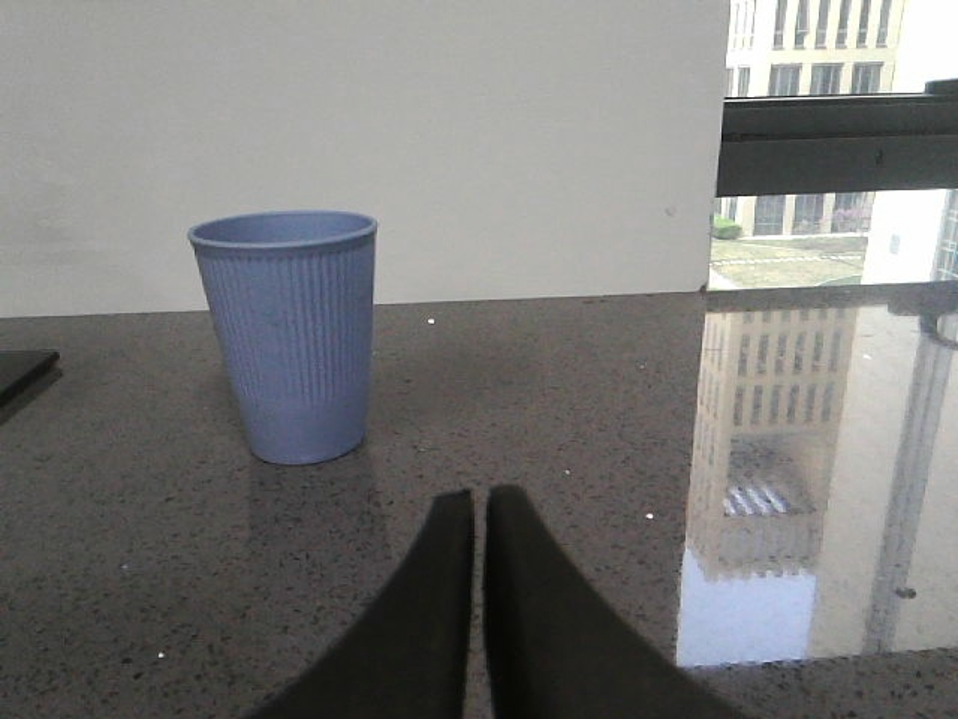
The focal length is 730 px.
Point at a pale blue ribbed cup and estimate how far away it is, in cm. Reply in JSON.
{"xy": [288, 276], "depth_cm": 29.7}
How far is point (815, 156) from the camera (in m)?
0.89
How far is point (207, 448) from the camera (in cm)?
35.9
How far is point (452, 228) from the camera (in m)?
0.57
